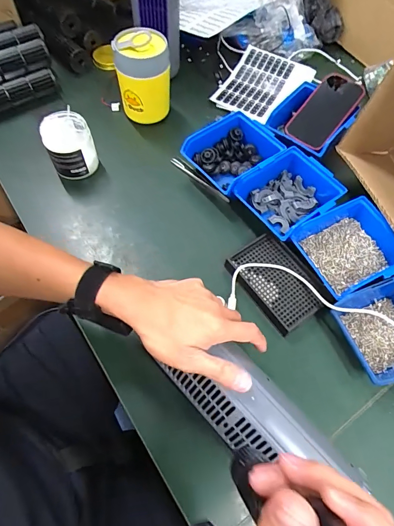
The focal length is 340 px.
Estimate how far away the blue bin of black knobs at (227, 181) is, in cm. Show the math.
Opposite edges: (201, 174), (260, 123)
Physical size parallel to the image plane ≈ 13.0 cm
Size in pixels = √((260 − 201)² + (174 − 123)²) = 78 px
Distance = focal length × physical size / size in pixels = 340 × 13.0 / 78 = 56.7 cm
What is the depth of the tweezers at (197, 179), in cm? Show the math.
Opposite edges: (172, 158), (229, 202)
Physical size parallel to the image plane ≈ 12.7 cm
Size in pixels = √((229 − 172)² + (202 − 158)²) = 72 px
Distance = focal length × physical size / size in pixels = 340 × 12.7 / 72 = 60.0 cm
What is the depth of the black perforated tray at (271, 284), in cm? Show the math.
Opposite edges: (247, 245), (309, 317)
Physical size parallel to the image plane ≈ 13.6 cm
Size in pixels = √((309 − 247)² + (317 − 245)²) = 95 px
Distance = focal length × physical size / size in pixels = 340 × 13.6 / 95 = 48.7 cm
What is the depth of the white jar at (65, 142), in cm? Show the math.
Opposite edges: (54, 112), (84, 178)
Physical size parallel to the image plane ≈ 12.0 cm
Size in pixels = √((84 − 54)² + (178 − 112)²) = 72 px
Distance = focal length × physical size / size in pixels = 340 × 12.0 / 72 = 56.7 cm
